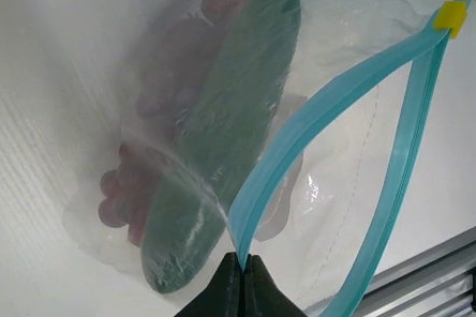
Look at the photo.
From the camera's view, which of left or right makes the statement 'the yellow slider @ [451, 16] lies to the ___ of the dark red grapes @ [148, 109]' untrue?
left
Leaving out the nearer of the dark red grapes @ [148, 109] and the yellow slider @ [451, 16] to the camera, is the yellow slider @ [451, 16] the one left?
no
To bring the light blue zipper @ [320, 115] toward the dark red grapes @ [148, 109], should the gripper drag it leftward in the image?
yes
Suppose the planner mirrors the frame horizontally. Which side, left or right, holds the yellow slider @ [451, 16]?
left
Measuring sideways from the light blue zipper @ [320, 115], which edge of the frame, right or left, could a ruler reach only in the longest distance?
left
